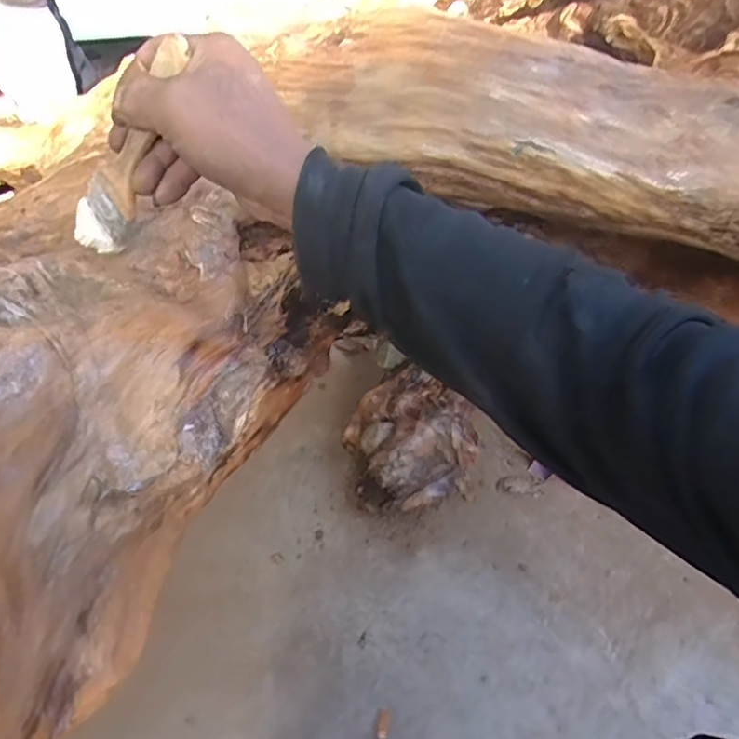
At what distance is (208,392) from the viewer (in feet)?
1.31

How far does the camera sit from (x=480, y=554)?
0.86m

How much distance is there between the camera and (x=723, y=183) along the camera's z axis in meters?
0.47

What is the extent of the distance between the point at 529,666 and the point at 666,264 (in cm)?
52.5

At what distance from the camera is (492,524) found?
94.8 centimetres

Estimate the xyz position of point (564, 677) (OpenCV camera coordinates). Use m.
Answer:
(0.233, 0.367, 0.684)

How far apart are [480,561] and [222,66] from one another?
2.388ft

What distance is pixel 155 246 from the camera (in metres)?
0.46

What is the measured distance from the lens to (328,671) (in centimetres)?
69.1

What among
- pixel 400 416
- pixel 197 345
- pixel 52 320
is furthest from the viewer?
pixel 400 416

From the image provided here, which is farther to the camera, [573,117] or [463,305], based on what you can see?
[573,117]

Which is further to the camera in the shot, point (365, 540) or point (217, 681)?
point (365, 540)

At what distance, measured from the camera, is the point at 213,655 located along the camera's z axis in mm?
718

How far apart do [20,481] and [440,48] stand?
0.44 metres

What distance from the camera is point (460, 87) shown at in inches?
18.18

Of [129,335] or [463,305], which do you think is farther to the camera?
[129,335]

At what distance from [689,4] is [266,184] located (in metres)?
0.66

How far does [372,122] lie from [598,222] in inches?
8.72

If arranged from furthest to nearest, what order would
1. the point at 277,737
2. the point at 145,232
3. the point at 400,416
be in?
the point at 400,416
the point at 277,737
the point at 145,232

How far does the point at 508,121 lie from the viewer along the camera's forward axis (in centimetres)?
47.0

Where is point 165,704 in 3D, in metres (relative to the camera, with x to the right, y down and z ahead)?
(-0.242, 0.396, 0.679)

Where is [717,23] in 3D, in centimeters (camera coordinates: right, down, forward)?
(40.4, -40.1, 66.2)

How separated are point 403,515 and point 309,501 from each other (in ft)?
0.48
